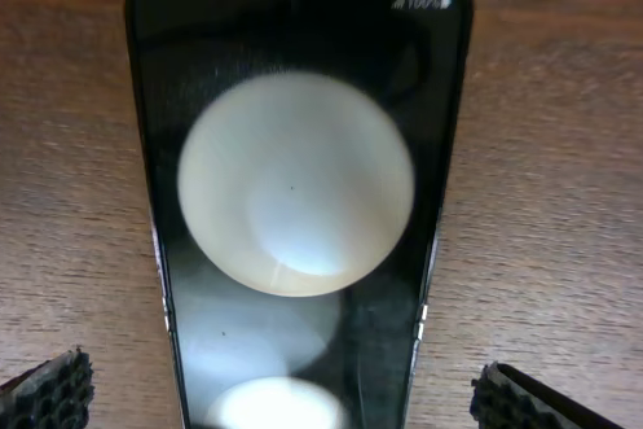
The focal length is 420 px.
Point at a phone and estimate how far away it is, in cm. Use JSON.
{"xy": [269, 349], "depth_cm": 12.2}
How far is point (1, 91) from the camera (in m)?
0.102
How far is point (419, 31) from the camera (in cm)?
8.7
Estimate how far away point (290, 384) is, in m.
0.127
